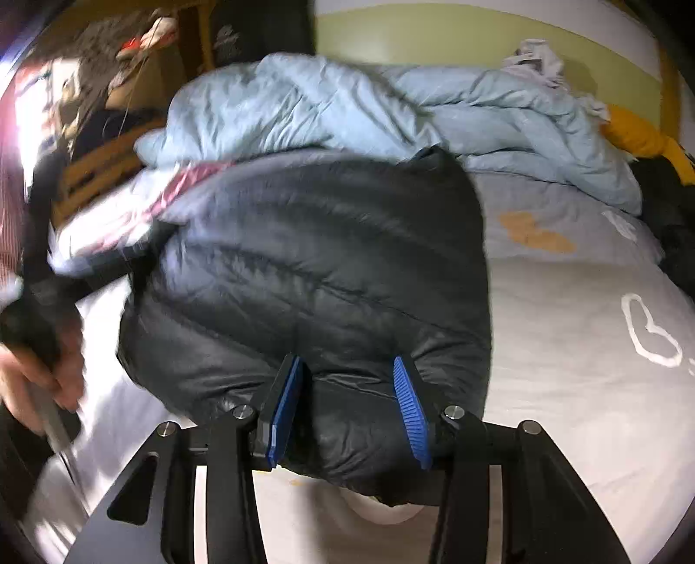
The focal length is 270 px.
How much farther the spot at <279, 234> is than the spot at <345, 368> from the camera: 2 centimeters.
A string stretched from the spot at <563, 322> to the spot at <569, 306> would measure 3 centimeters.
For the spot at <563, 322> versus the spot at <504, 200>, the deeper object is the spot at <504, 200>.
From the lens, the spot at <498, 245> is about 31 centimeters away.
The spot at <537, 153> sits 46 centimeters from the camera.
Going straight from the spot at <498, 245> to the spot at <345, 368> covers 29 centimeters.
